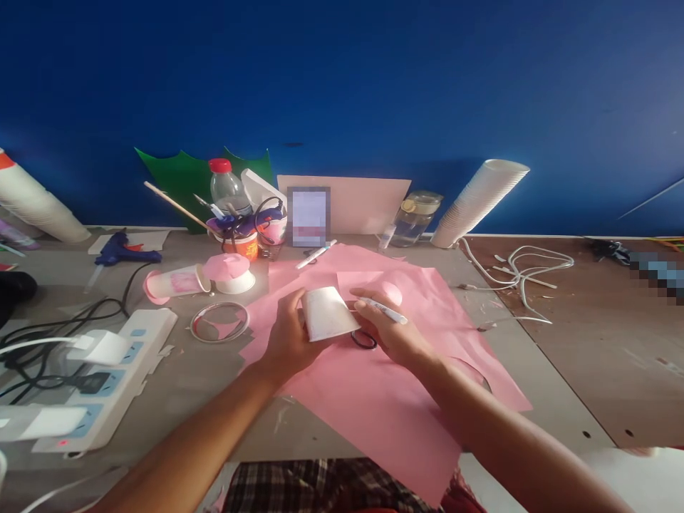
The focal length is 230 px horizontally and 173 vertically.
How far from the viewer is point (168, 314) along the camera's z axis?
0.325m

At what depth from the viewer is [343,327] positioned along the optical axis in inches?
10.33

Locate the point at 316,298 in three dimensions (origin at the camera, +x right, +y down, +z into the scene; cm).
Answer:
(-3.3, 7.0, 28.3)

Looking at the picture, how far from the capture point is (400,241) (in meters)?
0.545

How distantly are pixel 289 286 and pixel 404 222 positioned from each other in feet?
0.989

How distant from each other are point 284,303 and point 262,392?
12.8 centimetres

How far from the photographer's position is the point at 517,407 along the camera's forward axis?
12.31 inches

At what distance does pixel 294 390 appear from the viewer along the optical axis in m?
0.293

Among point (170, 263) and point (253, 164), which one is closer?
point (253, 164)

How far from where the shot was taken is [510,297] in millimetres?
466

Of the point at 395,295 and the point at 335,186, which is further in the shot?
the point at 335,186

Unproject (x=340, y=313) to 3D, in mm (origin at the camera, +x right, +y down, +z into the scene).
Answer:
(-3, 91, 273)

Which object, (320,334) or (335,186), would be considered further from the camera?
(335,186)

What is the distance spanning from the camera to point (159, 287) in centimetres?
33.9

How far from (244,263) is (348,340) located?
231mm

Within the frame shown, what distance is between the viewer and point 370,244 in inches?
21.53

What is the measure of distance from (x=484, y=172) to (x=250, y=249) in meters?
0.460

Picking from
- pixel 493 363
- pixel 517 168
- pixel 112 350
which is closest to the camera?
pixel 112 350

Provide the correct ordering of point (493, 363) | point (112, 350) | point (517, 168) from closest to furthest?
point (112, 350) → point (493, 363) → point (517, 168)

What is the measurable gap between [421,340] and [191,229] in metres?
0.532

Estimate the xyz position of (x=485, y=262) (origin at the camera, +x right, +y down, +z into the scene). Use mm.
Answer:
(326, 19, 549)

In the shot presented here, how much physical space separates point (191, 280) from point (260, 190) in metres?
0.248

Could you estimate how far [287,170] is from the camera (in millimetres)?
409
